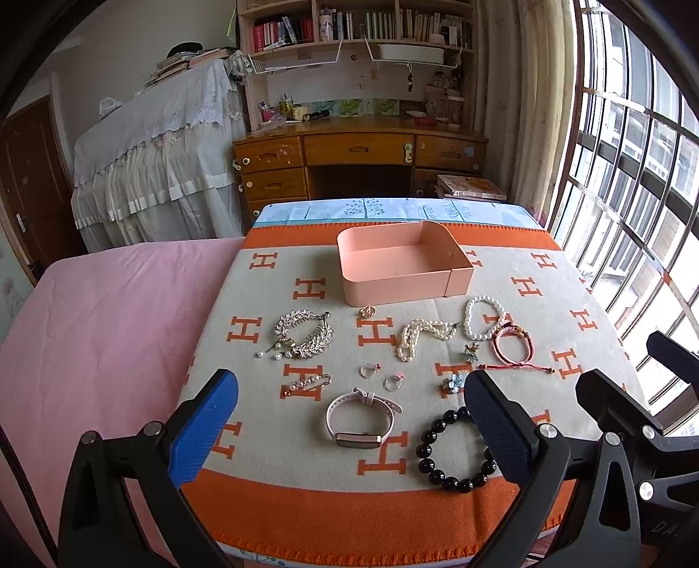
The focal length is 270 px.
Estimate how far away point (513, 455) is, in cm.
6.2
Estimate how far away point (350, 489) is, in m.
0.20
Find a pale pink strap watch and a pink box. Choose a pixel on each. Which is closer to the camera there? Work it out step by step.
Pale pink strap watch: pixel (343, 438), depth ≈ 21.6 cm
Pink box: pixel (392, 263), depth ≈ 41.5 cm
Depths: 21.6 < 41.5
Closer: pale pink strap watch
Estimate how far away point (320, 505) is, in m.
0.19
